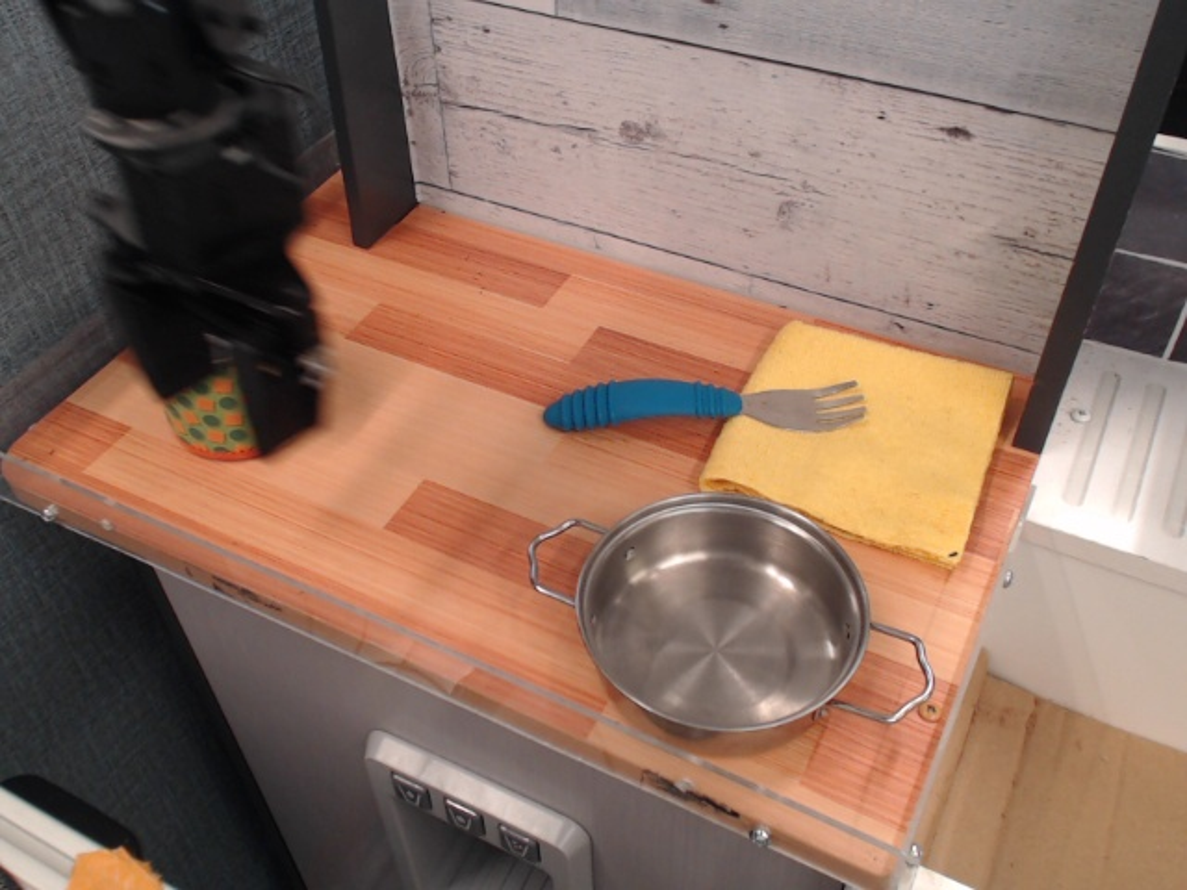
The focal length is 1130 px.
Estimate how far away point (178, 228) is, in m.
0.331
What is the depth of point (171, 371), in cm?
39.7
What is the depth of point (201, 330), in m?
0.400
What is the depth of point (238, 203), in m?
0.342
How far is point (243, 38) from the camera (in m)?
0.328
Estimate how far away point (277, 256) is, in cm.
34.8
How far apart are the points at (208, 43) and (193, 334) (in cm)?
12.1
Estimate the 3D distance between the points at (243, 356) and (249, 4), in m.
0.104
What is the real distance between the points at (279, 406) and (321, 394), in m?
0.014
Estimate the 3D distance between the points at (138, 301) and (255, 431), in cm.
6.0
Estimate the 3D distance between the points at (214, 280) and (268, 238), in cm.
2.7
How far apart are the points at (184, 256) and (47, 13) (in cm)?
7.3
